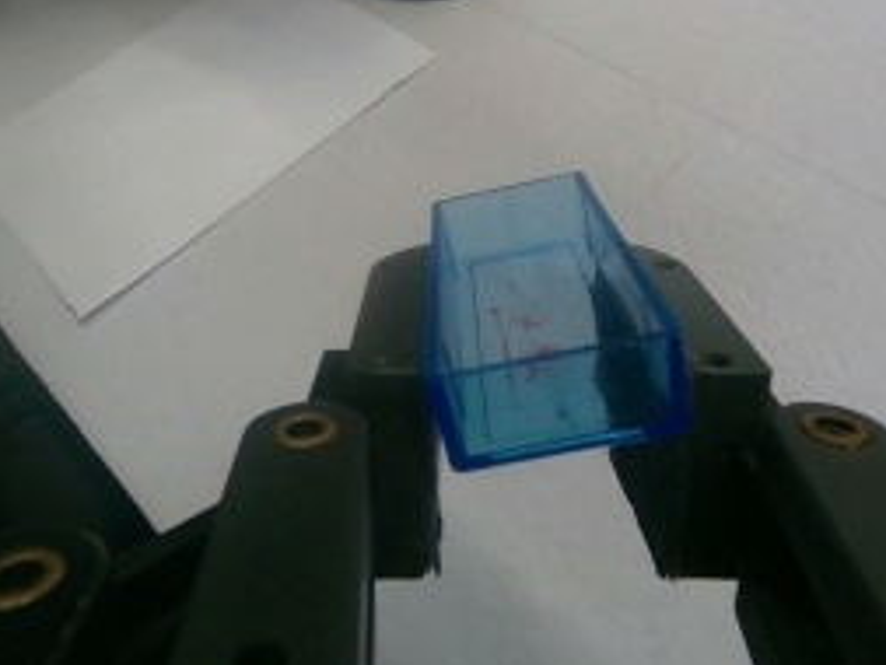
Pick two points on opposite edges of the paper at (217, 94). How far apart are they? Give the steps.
Physical size ≈ 14.7 cm
Endpoints: (20, 237), (346, 1)
Apparent size = √((346 − 20)² + (237 − 1)²) = 402 px
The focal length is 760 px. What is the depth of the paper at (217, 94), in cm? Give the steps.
Distance = focal length × physical size ÷ apparent size = 760 × 14.7 ÷ 402 = 27.8 cm
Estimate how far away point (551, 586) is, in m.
0.171
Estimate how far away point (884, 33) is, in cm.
25.7
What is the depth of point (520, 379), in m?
0.075
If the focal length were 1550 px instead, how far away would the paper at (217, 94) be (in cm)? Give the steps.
Distance = focal length × physical size ÷ apparent size = 1550 × 14.7 ÷ 402 = 56.7 cm
